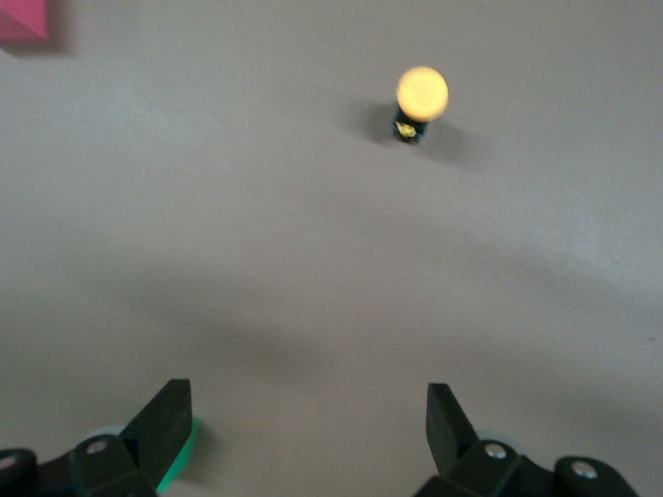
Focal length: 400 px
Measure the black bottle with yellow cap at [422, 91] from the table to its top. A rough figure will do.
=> 7 cm.
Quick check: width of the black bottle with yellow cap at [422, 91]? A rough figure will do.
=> 4 cm.
